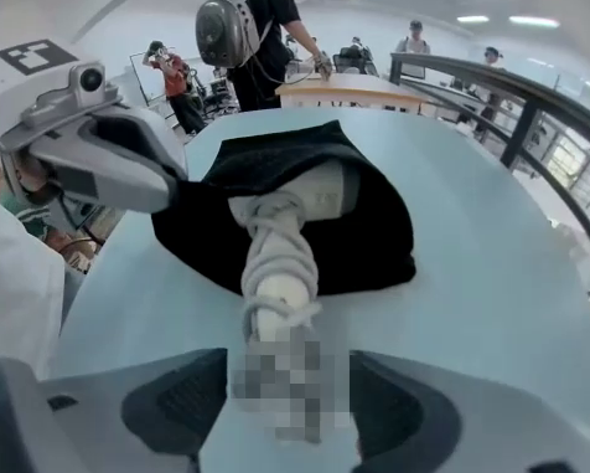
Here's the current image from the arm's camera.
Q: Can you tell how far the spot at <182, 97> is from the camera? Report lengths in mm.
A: 2243
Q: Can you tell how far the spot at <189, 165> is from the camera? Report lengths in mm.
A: 333
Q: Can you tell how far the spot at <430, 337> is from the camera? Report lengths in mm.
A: 126
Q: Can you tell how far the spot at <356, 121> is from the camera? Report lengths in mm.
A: 436
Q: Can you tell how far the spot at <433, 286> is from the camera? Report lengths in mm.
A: 155
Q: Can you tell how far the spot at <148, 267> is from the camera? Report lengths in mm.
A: 184
